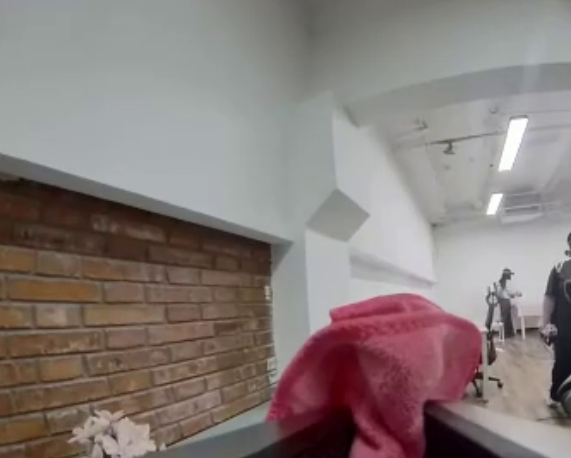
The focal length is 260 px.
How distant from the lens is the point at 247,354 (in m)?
0.945

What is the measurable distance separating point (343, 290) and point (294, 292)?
1.083 feet

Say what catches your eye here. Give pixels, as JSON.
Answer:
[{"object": "cloth", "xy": [384, 433]}]

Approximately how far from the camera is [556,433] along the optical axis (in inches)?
1.21

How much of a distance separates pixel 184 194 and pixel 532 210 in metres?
5.334

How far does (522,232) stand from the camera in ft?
11.183

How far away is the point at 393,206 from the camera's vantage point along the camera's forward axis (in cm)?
258.0

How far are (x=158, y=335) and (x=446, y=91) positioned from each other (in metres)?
1.521

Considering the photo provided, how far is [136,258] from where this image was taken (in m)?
0.730

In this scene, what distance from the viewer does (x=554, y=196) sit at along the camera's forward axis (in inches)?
120.79

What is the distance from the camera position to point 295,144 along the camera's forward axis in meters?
1.221

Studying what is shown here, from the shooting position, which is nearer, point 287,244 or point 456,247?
point 287,244

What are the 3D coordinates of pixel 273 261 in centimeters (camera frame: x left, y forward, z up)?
(5.5, 116.9, -14.2)

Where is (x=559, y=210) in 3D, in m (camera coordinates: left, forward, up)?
(-4.840, 3.031, 0.612)

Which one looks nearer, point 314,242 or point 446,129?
point 314,242

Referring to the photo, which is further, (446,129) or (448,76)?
(446,129)

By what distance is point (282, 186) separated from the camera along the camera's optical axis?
1123mm

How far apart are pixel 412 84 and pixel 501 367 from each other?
3497 millimetres
